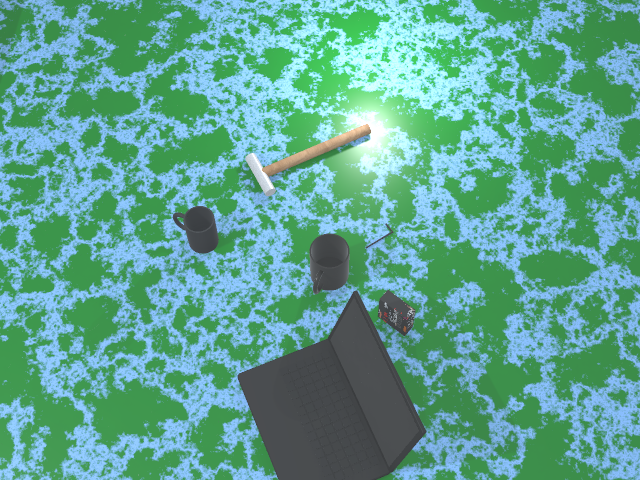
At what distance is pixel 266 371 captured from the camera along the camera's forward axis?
204.0 centimetres

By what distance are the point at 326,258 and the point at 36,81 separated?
0.873 m

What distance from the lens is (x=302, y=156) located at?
228.6cm

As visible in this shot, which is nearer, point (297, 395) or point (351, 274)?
point (297, 395)

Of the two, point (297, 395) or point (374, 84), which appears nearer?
point (297, 395)

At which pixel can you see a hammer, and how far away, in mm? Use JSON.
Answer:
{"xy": [300, 157], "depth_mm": 2284}

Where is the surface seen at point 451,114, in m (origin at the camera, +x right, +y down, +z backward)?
(0.317, -0.303, -2.370)

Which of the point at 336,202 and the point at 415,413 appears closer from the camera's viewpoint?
the point at 415,413

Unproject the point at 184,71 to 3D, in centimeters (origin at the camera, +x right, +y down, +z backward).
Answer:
(-33.7, -41.9, -244.0)

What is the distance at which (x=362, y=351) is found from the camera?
1941 mm

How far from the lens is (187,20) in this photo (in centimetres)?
252.1

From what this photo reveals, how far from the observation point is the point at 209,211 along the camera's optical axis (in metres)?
2.139

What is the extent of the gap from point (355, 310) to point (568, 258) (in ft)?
1.795

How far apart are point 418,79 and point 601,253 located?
62.1 cm

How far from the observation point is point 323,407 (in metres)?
2.001

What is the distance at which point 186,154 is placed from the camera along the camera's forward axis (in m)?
2.320

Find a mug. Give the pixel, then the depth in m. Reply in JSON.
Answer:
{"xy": [329, 256], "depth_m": 2.177}

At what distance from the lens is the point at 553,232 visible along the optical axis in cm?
220.9

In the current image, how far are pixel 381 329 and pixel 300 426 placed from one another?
0.909 ft
